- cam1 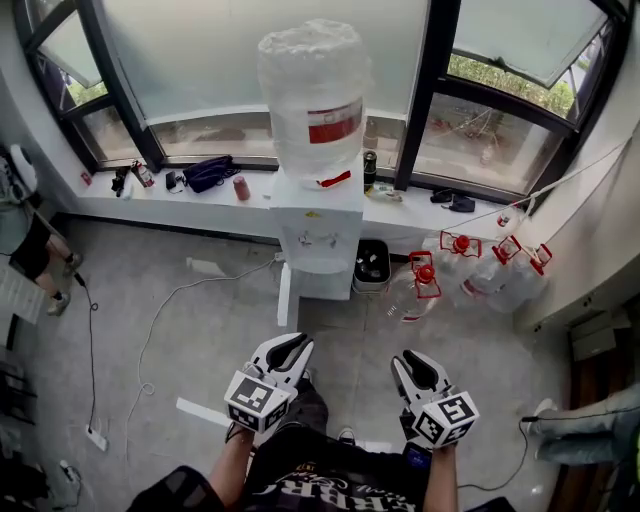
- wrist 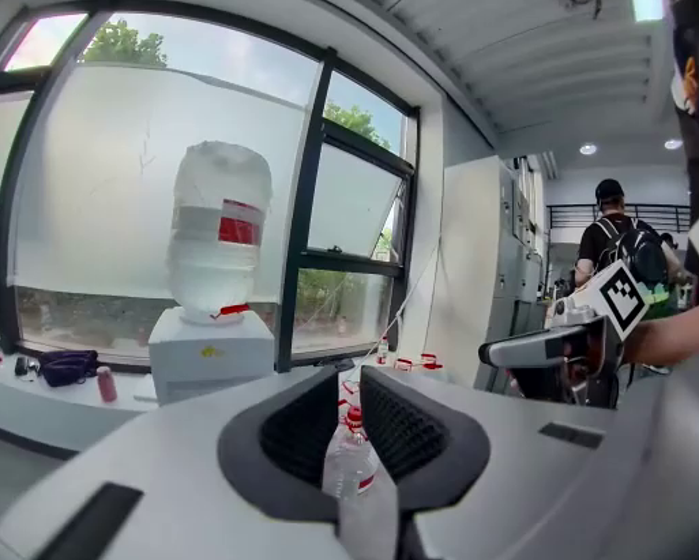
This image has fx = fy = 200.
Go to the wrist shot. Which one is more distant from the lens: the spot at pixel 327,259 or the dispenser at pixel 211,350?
The spot at pixel 327,259
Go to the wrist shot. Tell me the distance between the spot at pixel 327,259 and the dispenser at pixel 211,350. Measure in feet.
Roughly 3.0ft
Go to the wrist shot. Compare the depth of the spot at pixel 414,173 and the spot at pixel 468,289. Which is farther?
The spot at pixel 414,173
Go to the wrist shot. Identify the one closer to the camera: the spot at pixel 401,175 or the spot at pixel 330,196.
The spot at pixel 330,196
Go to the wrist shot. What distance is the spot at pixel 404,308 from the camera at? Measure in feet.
Roughly 5.4ft
